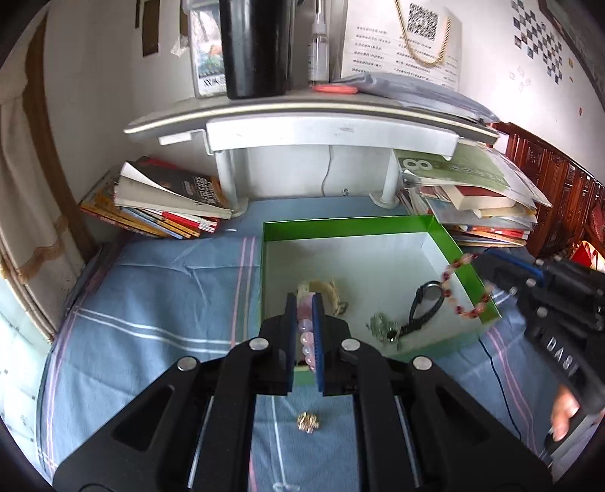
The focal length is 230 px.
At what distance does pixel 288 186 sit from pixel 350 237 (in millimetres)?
245

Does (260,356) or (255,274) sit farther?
(255,274)

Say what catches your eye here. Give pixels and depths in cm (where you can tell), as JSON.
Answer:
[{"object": "green box", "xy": [446, 237], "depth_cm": 30.6}, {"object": "grey shelf", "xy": [303, 114], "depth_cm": 17.2}, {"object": "gold flower brooch", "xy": [309, 422], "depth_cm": 17.8}, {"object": "pink bead bracelet", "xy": [307, 337]}, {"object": "black watch", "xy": [425, 305], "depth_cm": 29.2}, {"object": "worktop", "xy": [151, 303], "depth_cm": 28.5}]

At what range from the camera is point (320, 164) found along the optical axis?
50.4 centimetres

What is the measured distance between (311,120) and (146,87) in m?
0.425

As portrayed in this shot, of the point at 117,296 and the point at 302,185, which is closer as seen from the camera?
the point at 117,296

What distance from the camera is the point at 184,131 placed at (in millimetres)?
181

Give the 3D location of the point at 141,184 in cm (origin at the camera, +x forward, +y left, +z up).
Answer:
(30.7, 26.4, 9.1)

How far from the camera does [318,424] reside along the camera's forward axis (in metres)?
0.183

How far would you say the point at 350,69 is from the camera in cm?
28.1

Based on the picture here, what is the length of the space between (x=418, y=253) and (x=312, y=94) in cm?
30.9

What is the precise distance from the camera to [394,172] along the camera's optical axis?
0.446 m

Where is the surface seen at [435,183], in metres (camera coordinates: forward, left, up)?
(0.260, -0.173, 0.073)

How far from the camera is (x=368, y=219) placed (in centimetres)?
32.9

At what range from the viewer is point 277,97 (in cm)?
19.6

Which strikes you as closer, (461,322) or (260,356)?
(260,356)

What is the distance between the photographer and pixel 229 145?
183mm

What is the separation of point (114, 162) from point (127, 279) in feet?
1.023
